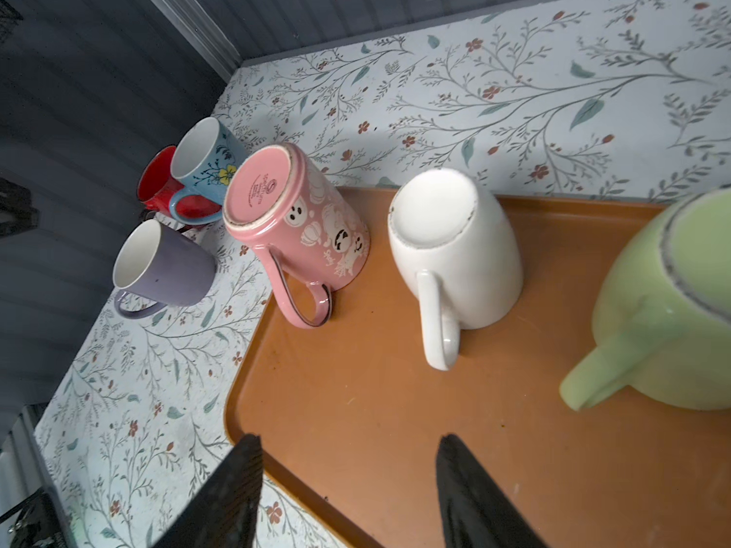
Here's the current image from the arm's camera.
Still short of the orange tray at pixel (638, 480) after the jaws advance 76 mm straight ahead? No
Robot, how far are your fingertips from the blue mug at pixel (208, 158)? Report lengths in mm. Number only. 349
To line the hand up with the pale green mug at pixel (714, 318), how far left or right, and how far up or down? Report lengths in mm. 124 to the right, 22 up
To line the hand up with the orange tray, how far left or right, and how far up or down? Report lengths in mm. 155 to the right, 89 down
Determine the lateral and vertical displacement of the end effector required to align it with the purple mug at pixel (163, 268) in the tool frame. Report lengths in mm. 221 to the left, 83 down
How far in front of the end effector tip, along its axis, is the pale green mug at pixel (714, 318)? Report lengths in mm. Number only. 32
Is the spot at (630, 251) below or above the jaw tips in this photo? Above
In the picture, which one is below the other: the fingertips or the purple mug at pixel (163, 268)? The fingertips
